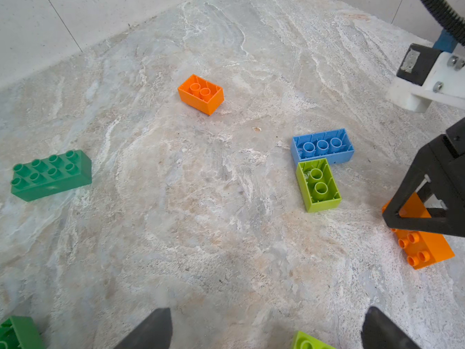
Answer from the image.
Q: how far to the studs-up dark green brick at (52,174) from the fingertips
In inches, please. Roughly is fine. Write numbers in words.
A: Ten inches
